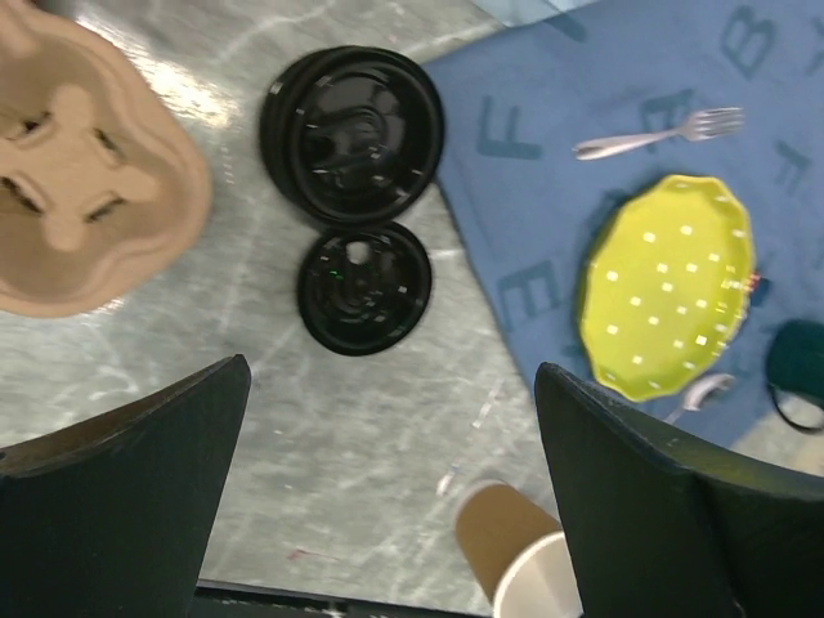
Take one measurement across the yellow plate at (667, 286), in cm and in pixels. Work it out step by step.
Real size ≈ 19.4 cm
Edge pixels: (610, 387), (725, 186)
Size in pixels = √((725 − 610)² + (387 − 186)²) = 232 px
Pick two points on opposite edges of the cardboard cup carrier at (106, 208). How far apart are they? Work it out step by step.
Real size ≈ 10.4 cm
Edge pixels: (106, 40), (106, 303)
Size in pixels = 303 − 40 = 263 px
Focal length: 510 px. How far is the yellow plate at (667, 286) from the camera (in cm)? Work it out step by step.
Depth = focal length × real size / size in pixels = 510 × 19.4 / 232 = 42.6 cm
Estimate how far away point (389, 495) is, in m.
0.392
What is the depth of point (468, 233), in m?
0.350
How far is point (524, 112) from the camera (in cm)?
34.0
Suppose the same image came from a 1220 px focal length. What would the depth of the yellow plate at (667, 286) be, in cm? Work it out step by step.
Depth = focal length × real size / size in pixels = 1220 × 19.4 / 232 = 102.0 cm
